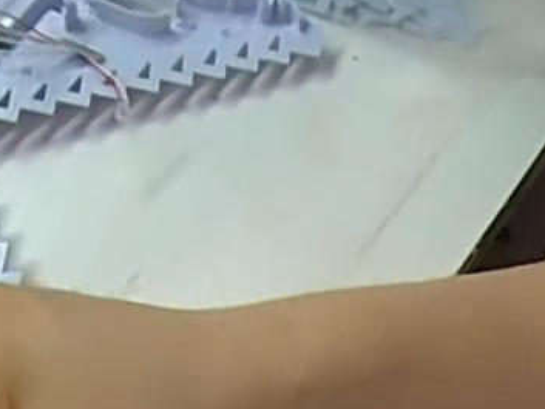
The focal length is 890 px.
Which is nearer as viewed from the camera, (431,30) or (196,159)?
(196,159)

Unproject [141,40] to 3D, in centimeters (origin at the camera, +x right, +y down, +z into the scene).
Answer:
(-5.7, -7.1, 38.3)

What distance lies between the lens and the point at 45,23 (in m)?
0.38

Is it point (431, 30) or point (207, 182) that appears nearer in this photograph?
point (207, 182)

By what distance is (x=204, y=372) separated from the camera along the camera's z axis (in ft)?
0.73

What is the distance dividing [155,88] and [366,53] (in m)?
0.10

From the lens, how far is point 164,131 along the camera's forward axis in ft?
1.22

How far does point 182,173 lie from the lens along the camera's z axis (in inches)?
14.26

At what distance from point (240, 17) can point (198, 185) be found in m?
0.09

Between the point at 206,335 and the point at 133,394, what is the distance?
27 millimetres

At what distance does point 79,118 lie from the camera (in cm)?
36.7

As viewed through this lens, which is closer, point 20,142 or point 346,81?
point 20,142

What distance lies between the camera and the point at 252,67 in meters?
0.39

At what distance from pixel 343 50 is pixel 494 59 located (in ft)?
0.22

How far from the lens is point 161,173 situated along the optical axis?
363 mm

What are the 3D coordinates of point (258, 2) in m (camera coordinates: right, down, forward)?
(-0.006, -0.090, 0.397)

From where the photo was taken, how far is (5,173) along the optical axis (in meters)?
0.35

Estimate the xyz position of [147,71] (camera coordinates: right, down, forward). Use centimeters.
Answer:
(-5.3, -5.6, 37.3)

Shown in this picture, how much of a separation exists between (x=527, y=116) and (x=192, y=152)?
14.7 centimetres

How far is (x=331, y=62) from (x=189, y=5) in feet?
0.23

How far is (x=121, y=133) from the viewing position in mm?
370
